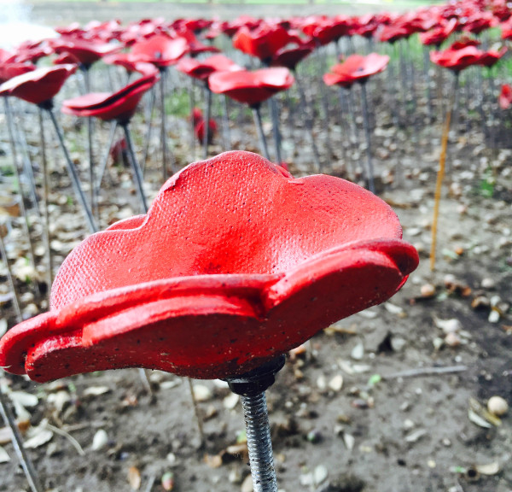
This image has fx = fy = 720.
- Give me the width of the metal stake seen at (71, 169), please.
- 0.009 m
- Before I go further, how long is the twig on ground seen at (426, 371)?
- 0.124 m
- Determine the distance from the twig on ground seen at (426, 371) to the metal stake seen at (71, 169).
- 0.577 m
